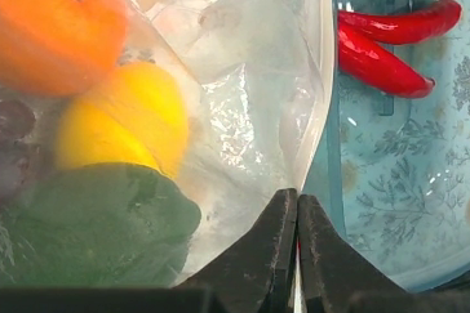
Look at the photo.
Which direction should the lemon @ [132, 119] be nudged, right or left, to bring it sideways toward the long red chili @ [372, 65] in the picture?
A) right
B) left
A
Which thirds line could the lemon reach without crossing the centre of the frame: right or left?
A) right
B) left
B
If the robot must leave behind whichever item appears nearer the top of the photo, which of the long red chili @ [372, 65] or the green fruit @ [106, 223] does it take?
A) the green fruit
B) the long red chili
A
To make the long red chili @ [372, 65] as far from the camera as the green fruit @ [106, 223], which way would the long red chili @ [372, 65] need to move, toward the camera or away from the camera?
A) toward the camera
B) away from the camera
A
